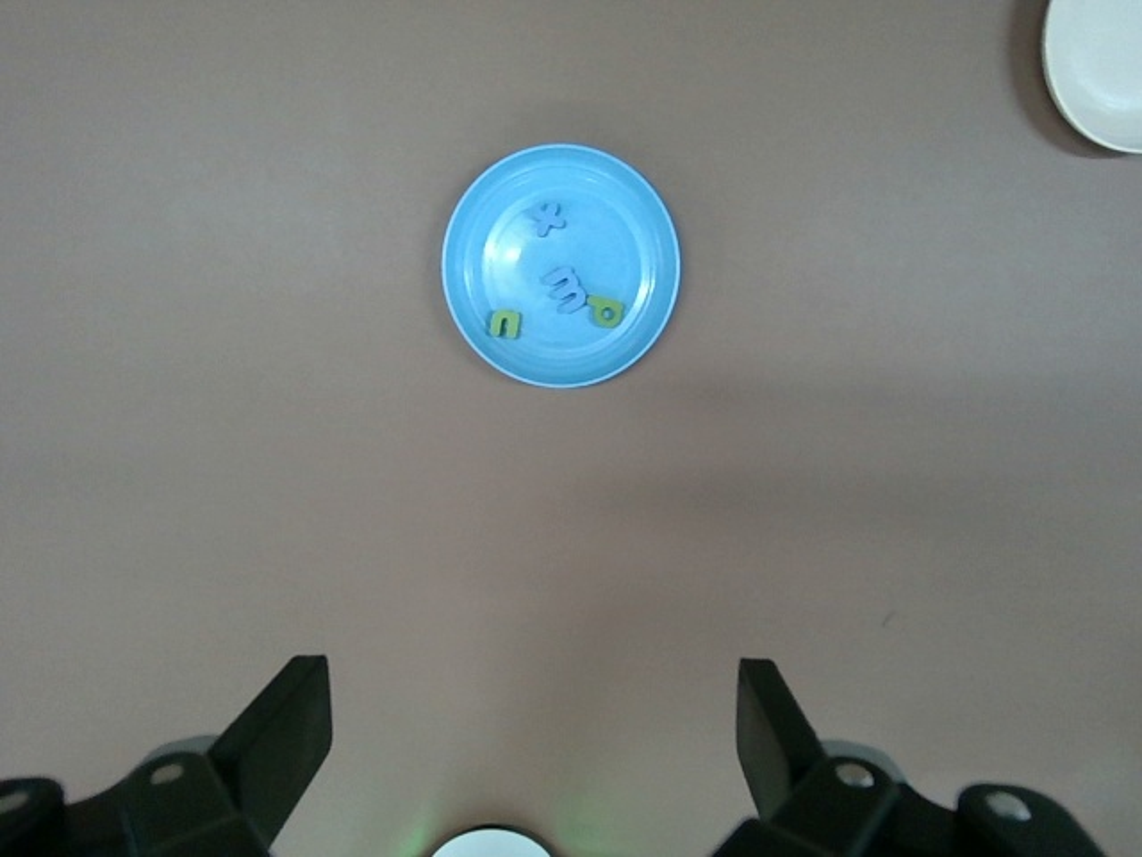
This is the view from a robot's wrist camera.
Input: What would you say the width of the blue plate is? Tell me briefly.
Output: I'd say 0.20 m.
